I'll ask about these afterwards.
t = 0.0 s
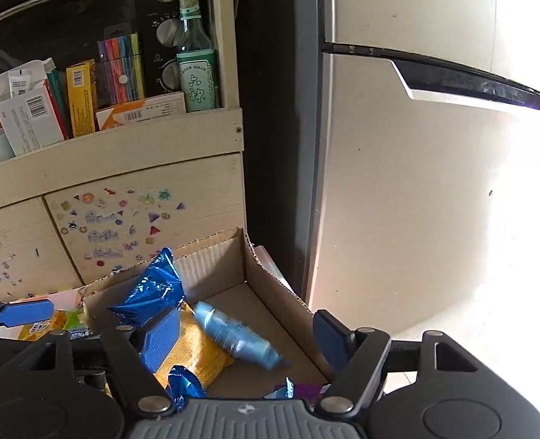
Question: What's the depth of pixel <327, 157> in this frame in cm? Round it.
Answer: Approximately 31cm.

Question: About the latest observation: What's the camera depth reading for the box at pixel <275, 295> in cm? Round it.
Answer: 31cm, roughly.

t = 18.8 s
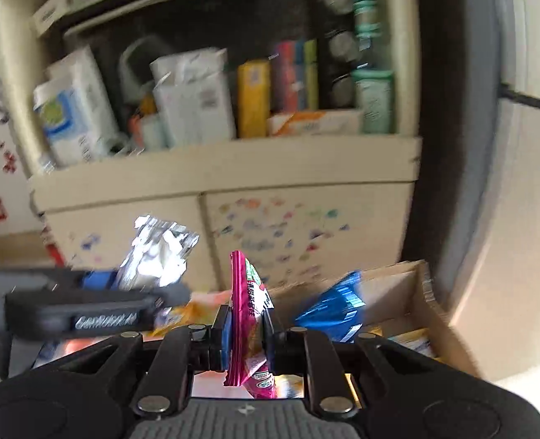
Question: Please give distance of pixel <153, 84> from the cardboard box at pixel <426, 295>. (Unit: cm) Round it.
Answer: I get 44cm.

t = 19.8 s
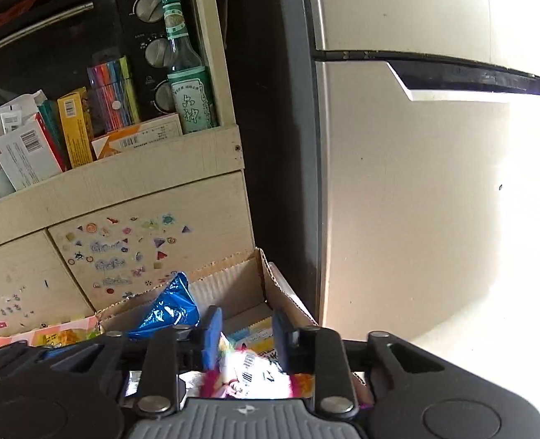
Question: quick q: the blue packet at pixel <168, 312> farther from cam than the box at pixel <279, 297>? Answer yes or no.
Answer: no

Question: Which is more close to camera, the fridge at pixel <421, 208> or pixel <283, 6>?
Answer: The nearer one is pixel <283, 6>.

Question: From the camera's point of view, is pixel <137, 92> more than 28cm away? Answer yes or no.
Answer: yes

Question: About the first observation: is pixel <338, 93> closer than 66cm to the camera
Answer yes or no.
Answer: yes

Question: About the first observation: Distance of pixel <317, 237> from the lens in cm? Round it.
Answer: I'd say 38cm.

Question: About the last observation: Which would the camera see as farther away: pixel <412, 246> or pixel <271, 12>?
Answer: I think pixel <412, 246>.

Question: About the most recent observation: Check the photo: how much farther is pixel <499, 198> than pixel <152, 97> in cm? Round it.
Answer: About 6cm further away.

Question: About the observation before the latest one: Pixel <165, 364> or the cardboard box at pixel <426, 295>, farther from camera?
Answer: The farther one is the cardboard box at pixel <426, 295>.

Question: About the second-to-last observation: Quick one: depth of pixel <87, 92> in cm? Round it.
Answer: Looks like 33cm.

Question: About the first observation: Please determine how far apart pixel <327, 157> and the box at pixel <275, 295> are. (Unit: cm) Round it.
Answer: My estimate is 15cm.

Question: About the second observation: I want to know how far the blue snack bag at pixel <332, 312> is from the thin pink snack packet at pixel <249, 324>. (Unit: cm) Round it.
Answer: Approximately 15cm.

